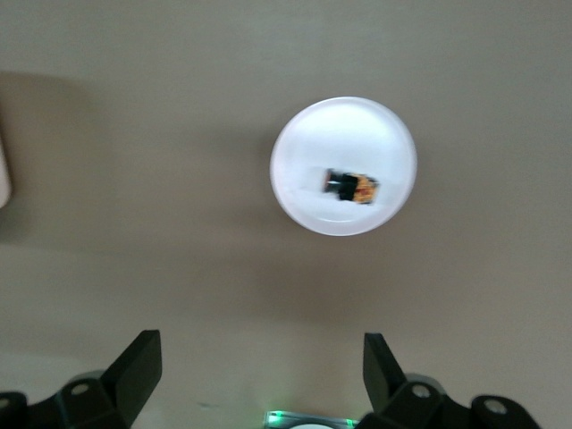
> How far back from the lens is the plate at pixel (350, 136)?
44.6 centimetres.
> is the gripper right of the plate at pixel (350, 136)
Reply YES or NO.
NO.
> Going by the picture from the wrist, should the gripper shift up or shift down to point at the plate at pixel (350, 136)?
Up.
